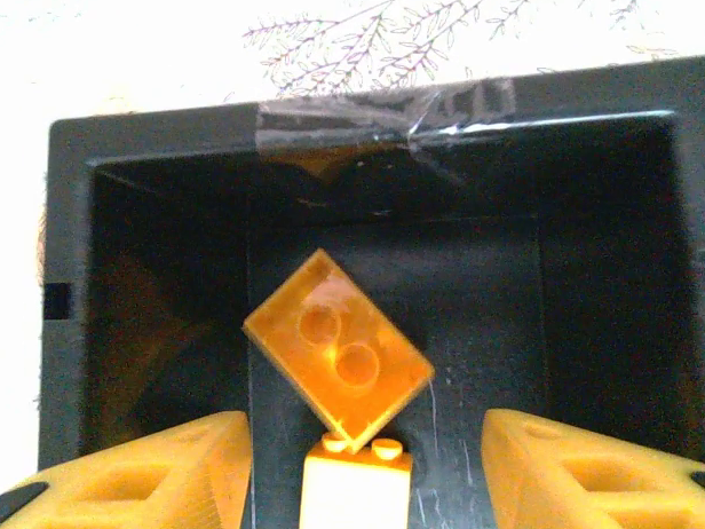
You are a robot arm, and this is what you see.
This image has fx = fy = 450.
Q1. Depth of the orange brick located at (337, 361) from the viewer? Reply in plain English.
A1. In camera coordinates, the orange brick located at (337, 361) has a depth of 122 mm.

Q2. Depth of the bin floor located at (525, 337) from the viewer? Reply in plain English.
A2. In camera coordinates, the bin floor located at (525, 337) has a depth of 140 mm.

Q3. Depth of the spot at pixel (678, 165) from the viewer? Reply in plain English.
A3. In camera coordinates, the spot at pixel (678, 165) has a depth of 75 mm.

Q4. Depth of the spot at pixel (595, 20) from the viewer? Reply in plain English.
A4. In camera coordinates, the spot at pixel (595, 20) has a depth of 149 mm.

Q5. Depth of the spot at pixel (160, 346) from the viewer? Reply in plain English.
A5. In camera coordinates, the spot at pixel (160, 346) has a depth of 108 mm.

Q6. Depth of the spot at pixel (472, 47) from the viewer? Reply in plain English.
A6. In camera coordinates, the spot at pixel (472, 47) has a depth of 154 mm.

Q7. What's the z-distance of the spot at pixel (646, 108) from the camera? Reply in plain English.
A7. Relative to the camera, the spot at pixel (646, 108) sits at a depth of 75 mm.

Q8. More than 300 mm between the camera and the spot at pixel (418, 316)? Write 1 for yes and 0 for no.
A8. 0

